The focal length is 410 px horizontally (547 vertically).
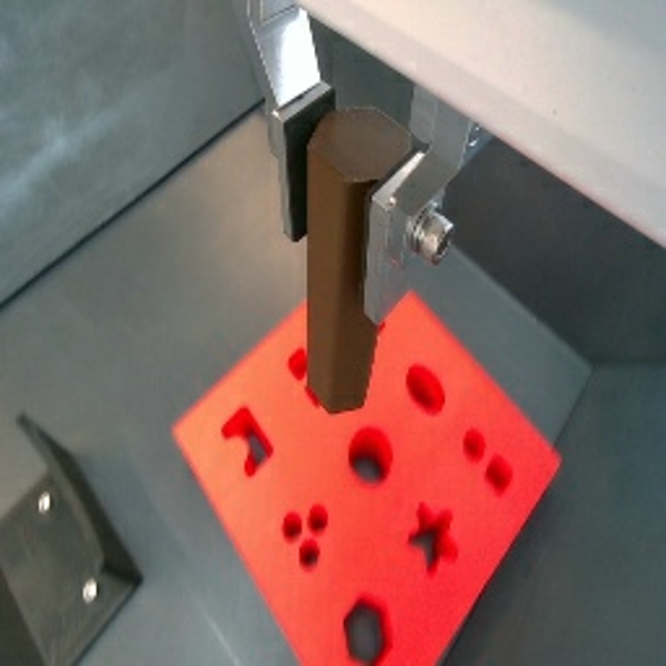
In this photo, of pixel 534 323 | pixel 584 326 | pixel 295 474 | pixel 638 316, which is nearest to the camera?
pixel 295 474

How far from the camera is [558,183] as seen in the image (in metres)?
0.38

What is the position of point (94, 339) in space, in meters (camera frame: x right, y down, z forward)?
(-0.243, 0.005, 0.426)

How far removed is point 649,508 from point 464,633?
15.5 cm

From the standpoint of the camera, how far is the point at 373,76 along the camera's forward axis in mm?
472

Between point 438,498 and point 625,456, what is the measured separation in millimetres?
164

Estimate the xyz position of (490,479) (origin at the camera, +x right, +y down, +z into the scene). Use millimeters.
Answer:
(141, 95, 346)

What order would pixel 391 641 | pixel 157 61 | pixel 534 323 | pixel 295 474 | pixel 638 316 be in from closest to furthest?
pixel 391 641, pixel 295 474, pixel 638 316, pixel 534 323, pixel 157 61

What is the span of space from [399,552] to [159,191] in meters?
0.42

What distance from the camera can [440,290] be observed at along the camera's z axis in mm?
457

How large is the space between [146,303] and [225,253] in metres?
0.10

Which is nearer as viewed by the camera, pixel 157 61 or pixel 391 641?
pixel 391 641

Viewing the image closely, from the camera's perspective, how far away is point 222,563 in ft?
1.13

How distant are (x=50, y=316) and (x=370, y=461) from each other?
36.0 cm

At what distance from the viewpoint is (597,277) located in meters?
0.38

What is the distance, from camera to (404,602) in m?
0.29

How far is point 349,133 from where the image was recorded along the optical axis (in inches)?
5.17

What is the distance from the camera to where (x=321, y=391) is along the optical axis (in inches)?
7.19

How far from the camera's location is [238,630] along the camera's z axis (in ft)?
1.07

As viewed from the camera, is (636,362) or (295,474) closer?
(295,474)

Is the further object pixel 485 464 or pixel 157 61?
pixel 157 61

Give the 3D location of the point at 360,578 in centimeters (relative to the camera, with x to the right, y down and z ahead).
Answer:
(2.5, 13.5, 29.7)

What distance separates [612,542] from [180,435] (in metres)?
0.34
